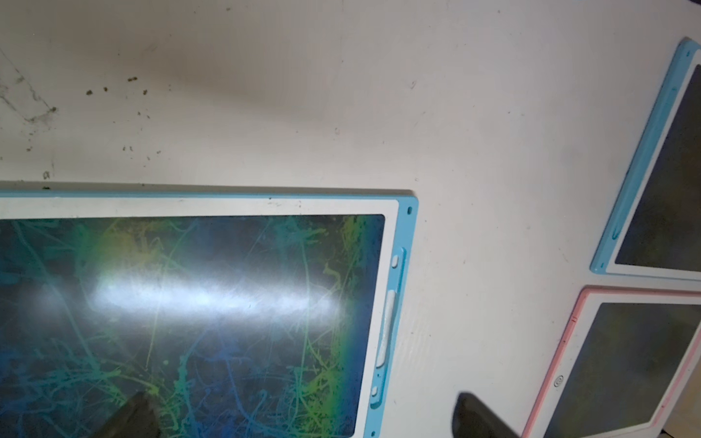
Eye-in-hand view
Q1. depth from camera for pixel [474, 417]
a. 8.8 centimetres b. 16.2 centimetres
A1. a

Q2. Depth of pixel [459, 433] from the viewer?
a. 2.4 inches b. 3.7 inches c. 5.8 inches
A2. b

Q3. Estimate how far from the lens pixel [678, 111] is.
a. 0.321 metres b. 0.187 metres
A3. a

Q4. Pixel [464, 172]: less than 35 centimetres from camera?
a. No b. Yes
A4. b

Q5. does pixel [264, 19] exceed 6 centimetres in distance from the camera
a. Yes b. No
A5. a

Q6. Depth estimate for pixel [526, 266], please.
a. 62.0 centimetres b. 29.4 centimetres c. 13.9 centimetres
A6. b

